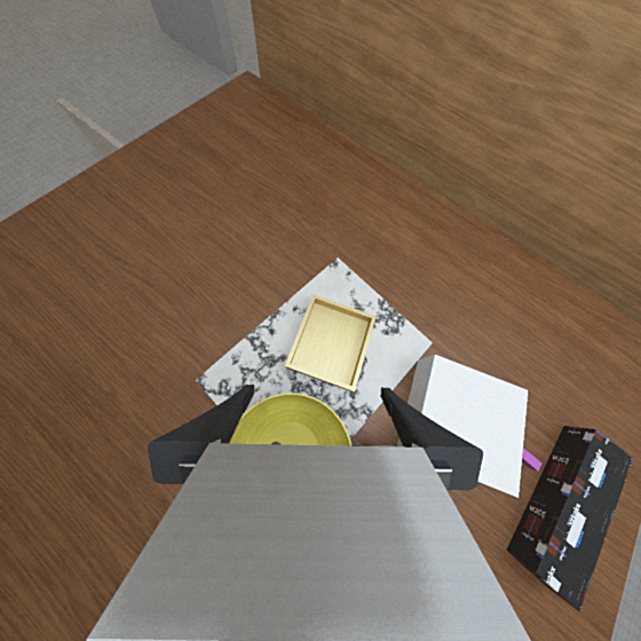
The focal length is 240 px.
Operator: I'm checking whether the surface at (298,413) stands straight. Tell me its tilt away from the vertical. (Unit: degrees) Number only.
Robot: 53
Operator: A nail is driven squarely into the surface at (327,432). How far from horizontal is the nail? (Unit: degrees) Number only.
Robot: 49
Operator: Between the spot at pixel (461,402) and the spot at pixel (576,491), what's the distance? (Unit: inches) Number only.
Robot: 8.0
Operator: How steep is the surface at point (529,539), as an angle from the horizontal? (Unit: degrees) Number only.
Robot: 90
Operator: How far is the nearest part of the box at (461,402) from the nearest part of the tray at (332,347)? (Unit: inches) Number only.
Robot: 3.9
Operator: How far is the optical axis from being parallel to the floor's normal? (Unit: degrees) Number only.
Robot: 18
